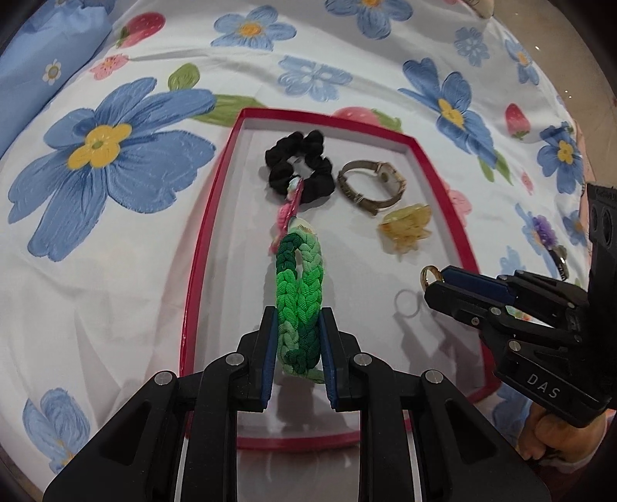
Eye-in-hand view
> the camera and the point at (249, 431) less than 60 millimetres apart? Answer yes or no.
no
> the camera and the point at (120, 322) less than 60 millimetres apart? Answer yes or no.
no
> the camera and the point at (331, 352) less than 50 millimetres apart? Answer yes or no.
no
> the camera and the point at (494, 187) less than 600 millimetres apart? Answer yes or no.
yes
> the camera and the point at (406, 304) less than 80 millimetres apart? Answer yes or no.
no
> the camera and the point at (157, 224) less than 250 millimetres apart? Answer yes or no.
yes
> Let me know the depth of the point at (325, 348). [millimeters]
89
